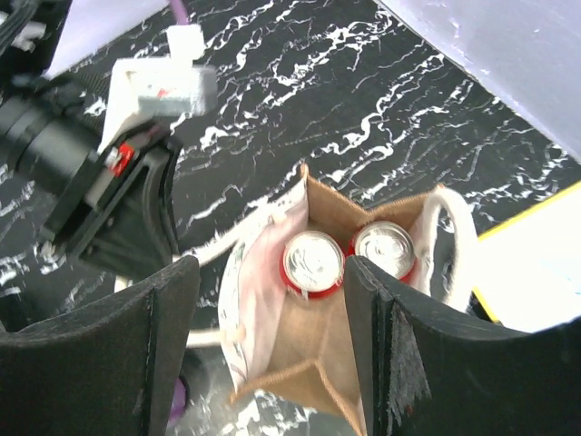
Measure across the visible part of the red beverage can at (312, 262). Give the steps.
Actual size ≈ 6.3 cm
Endpoints: (312, 231), (312, 299)
Size in the image = 299 - 231 = 68 px
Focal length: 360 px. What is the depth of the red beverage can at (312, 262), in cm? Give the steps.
Distance from the camera = focal length · actual size / size in the image = 360 · 6.3 / 68 = 33.4 cm
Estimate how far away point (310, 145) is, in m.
0.494
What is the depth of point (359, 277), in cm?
12.4
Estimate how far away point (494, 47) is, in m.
0.479
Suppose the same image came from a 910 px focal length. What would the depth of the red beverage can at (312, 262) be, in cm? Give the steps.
Distance from the camera = focal length · actual size / size in the image = 910 · 6.3 / 68 = 84.3 cm
